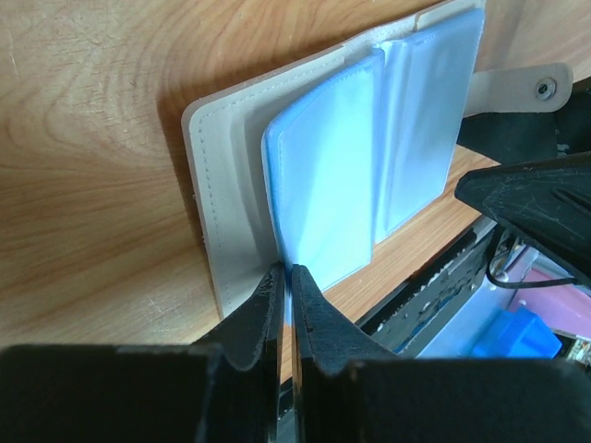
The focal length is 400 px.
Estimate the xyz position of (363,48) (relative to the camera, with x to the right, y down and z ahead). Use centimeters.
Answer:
(2.3, -5.8, 13.4)

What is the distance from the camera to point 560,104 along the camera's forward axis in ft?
0.586

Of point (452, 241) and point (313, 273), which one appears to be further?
point (452, 241)

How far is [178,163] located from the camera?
0.350ft

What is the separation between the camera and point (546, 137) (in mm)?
203

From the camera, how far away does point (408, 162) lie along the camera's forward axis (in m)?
0.185

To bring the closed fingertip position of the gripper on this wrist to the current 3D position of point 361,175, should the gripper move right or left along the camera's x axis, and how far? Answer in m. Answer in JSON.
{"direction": "right", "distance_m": 0.029}

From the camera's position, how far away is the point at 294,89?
0.385 ft

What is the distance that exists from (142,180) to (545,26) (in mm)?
278

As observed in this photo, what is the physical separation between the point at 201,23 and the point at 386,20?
7.6 centimetres

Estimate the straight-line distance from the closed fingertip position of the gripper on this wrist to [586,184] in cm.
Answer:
11.9

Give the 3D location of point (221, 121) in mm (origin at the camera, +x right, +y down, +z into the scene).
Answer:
(-20, -26, 105)

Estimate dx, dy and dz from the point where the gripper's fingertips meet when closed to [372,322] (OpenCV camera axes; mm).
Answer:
(57, 53, 133)

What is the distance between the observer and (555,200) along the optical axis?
0.528ft

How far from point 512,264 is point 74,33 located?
59.3cm

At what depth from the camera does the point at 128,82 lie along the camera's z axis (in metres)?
0.088

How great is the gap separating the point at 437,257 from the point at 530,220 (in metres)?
0.179

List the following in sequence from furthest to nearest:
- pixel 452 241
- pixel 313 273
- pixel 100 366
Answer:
pixel 452 241 > pixel 313 273 > pixel 100 366

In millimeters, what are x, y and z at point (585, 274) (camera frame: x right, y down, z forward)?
(122, 22, 167)

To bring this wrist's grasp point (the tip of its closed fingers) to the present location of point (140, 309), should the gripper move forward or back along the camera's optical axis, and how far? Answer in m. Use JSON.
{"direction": "back", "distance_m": 0.030}

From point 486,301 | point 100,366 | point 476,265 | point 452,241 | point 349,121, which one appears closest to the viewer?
point 100,366

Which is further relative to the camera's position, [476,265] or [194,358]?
[476,265]

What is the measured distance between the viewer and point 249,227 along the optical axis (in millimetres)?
131

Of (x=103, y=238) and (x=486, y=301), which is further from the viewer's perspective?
(x=486, y=301)

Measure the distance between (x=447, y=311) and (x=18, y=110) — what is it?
419 millimetres

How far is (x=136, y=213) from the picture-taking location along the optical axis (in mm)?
104

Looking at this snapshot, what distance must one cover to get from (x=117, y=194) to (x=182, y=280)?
3.9 cm
